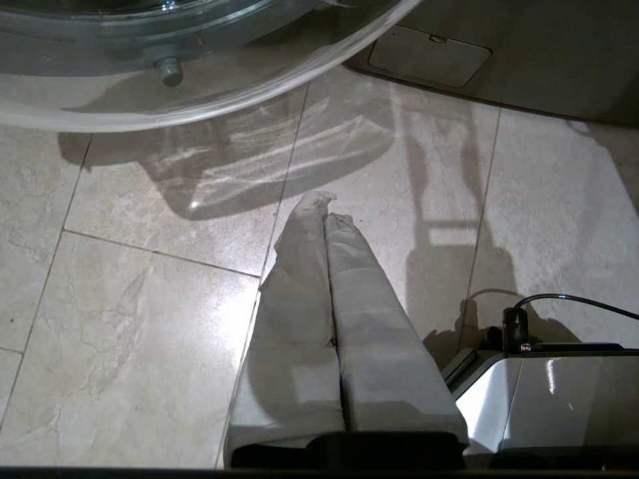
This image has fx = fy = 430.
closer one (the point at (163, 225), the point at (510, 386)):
the point at (510, 386)
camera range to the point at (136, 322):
26.9 inches
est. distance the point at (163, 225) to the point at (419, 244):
17.0 inches
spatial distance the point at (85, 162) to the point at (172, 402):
16.9 inches
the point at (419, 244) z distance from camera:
29.4 inches
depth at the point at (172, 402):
26.4 inches
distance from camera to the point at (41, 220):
27.1 inches
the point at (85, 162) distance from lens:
27.9 inches
